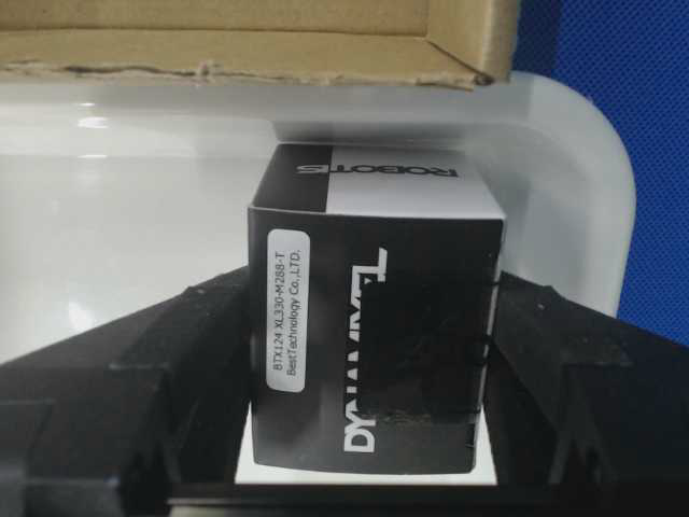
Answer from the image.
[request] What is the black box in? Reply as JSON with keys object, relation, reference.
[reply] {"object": "black box", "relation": "in", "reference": "white tray"}
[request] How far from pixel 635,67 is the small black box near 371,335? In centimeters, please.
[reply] 9.9 cm.
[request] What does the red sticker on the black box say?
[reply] The sticker is white, not red, and it reads "BTX124 XL330-M288-T BestTechnology Co.,LTD."
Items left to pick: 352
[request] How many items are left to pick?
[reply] 352 items
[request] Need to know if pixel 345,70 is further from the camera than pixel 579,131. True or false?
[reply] False.
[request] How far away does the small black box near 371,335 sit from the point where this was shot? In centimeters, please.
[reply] 13.2 cm.
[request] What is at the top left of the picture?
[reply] It is part of an open brown cardboard box.
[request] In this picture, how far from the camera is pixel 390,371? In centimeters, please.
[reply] 13.5 cm.
